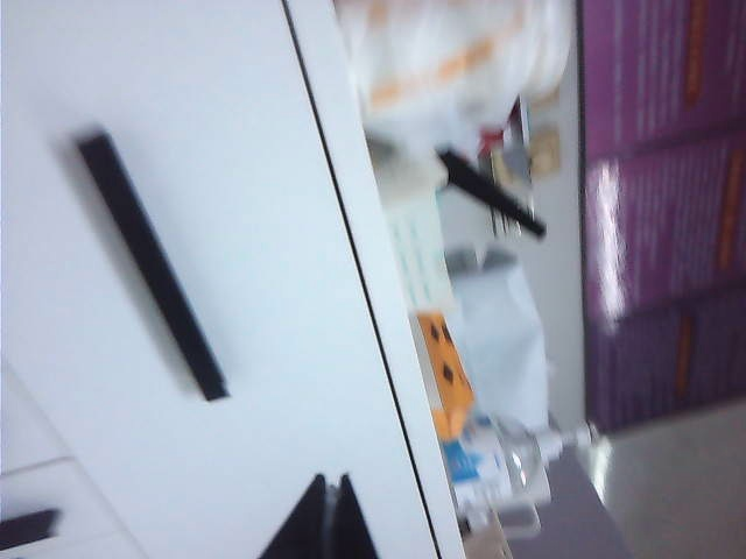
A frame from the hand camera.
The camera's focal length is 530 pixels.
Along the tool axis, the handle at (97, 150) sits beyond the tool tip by 6.2 in.
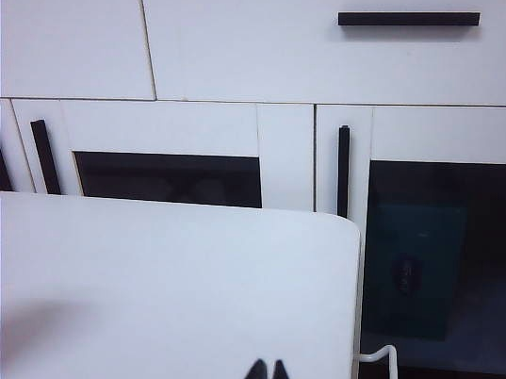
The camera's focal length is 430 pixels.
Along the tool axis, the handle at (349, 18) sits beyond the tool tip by 17.3 in.
